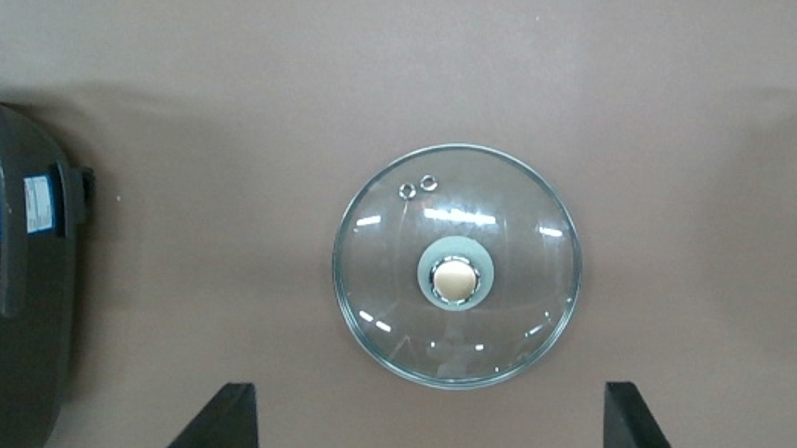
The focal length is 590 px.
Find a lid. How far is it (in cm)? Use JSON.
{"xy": [456, 256], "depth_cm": 53.8}
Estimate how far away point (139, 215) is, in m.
0.568
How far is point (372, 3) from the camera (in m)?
0.561
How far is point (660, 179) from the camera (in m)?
0.572
